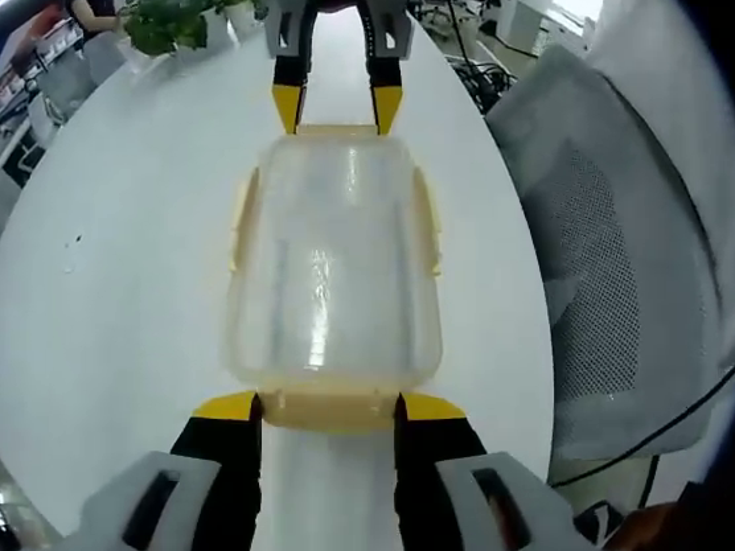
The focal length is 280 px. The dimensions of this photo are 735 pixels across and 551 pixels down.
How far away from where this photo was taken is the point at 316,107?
0.33 meters

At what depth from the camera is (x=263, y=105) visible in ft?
1.10

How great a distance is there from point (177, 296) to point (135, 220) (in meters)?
0.15

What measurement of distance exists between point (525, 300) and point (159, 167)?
18.84 inches

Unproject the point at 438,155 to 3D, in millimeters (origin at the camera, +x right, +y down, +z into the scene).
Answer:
(83, -137, 294)

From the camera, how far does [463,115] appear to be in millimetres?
329

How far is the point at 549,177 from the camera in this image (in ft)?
0.90

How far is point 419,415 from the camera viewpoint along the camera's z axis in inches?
3.61

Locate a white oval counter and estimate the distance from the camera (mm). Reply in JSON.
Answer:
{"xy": [124, 274], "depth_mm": 232}

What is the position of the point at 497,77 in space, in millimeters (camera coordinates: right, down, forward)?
(332, -473, 501)

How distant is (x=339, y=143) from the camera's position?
194 millimetres

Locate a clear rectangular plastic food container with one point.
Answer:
[329, 267]

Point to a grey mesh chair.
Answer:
[600,287]

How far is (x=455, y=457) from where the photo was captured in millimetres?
66

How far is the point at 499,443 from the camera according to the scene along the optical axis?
0.18 meters

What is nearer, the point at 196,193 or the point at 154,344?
the point at 154,344

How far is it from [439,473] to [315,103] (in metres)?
0.41

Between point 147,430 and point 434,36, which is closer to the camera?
point 147,430

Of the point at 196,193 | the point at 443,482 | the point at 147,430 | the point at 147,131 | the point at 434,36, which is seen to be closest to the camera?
the point at 443,482

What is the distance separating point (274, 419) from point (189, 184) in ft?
0.98
